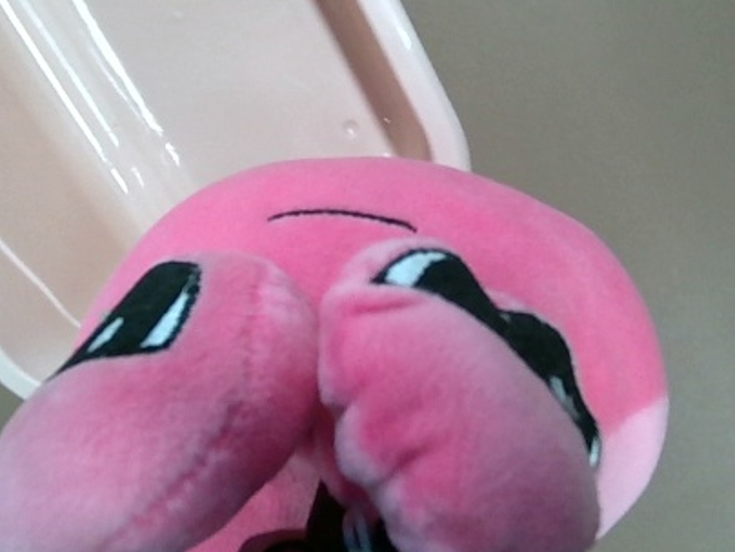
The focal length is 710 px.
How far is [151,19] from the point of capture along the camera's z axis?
40.7 cm

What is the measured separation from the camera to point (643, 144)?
16.21 inches

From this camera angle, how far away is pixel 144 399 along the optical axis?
10.9 cm

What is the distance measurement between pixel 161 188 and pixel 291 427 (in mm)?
348

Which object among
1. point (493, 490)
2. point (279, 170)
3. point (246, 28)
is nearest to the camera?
point (493, 490)

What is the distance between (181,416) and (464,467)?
43 millimetres

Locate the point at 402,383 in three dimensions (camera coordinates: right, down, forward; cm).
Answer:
(0.6, 1.7, 11.3)

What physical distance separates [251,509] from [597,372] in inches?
3.69

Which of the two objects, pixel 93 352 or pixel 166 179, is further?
pixel 166 179

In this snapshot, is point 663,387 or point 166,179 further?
point 166,179

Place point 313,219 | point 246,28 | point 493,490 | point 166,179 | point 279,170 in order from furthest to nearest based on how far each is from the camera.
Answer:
point 166,179, point 246,28, point 279,170, point 313,219, point 493,490

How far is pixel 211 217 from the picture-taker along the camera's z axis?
7.25 inches

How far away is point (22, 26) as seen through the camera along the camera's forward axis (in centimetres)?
41.2

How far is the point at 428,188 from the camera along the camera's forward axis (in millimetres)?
194

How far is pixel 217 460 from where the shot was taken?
11.0cm

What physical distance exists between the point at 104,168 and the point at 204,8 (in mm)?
113

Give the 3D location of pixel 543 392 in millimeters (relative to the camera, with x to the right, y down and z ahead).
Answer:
(30, 20, 118)

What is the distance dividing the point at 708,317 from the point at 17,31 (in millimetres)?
457

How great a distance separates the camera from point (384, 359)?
116 millimetres

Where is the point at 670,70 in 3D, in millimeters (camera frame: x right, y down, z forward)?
(178, -121, 396)

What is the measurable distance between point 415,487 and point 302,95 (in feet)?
1.118

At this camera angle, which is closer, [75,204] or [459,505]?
[459,505]

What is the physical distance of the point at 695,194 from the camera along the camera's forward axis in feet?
1.378
